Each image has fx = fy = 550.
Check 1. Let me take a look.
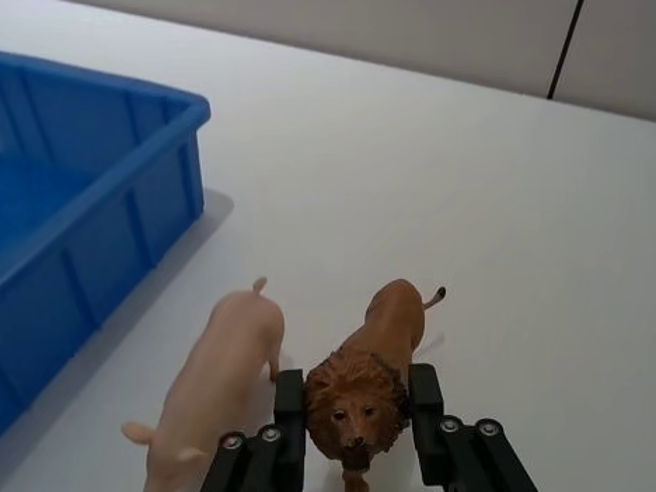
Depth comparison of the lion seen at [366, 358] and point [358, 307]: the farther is point [358, 307].
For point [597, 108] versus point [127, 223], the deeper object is point [597, 108].
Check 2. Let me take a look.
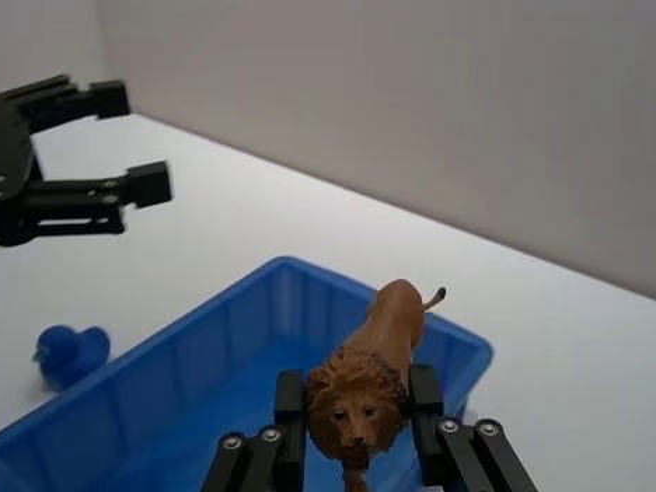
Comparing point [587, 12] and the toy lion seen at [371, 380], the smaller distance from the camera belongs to the toy lion seen at [371, 380].
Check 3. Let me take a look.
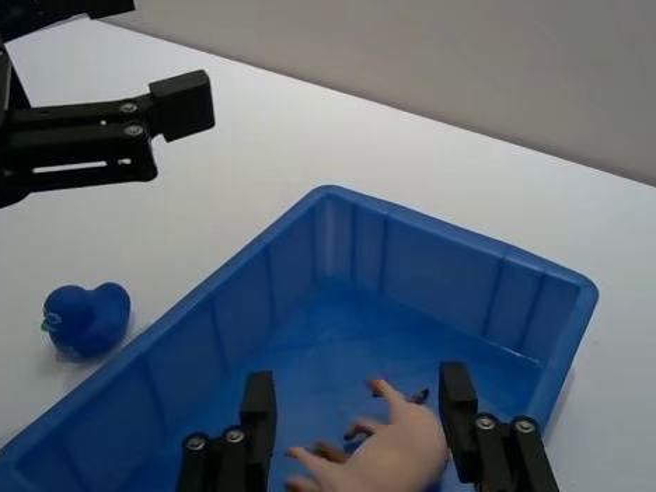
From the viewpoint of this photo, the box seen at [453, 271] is 328mm away.
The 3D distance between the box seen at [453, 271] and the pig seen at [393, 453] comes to 117mm.
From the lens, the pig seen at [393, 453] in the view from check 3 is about 259mm away.
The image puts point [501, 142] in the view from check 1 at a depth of 408mm.
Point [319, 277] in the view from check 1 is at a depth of 309mm.
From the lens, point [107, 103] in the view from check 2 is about 287mm away.
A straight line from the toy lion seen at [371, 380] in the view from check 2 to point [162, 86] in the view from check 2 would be 790mm long.
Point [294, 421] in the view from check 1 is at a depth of 156mm.
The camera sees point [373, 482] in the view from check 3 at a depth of 248mm.
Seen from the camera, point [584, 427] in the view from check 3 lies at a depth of 302mm.
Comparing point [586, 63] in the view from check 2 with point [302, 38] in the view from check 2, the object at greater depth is point [302, 38] in the view from check 2.
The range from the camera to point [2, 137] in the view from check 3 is 150mm.
